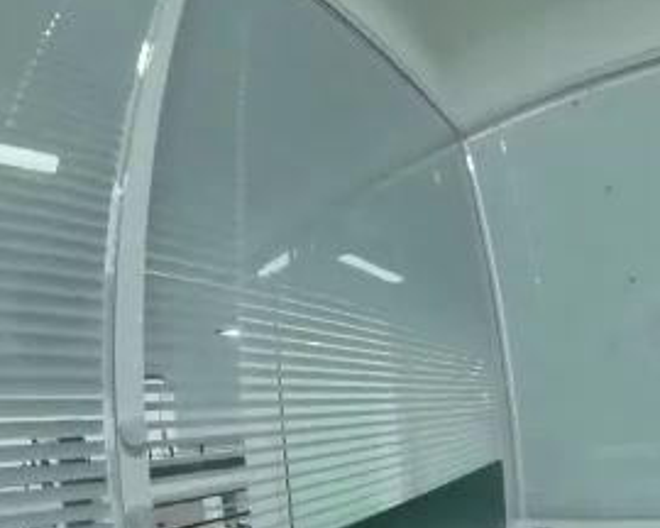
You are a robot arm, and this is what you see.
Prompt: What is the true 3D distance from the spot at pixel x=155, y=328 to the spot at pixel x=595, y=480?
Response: It's about 51.4 in.

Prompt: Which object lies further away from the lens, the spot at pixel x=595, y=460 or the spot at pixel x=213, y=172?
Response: Probably the spot at pixel x=595, y=460.

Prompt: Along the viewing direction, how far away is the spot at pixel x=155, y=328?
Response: Looks like 16.8 in.

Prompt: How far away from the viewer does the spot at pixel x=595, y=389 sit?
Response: Roughly 39.0 in from the viewpoint.

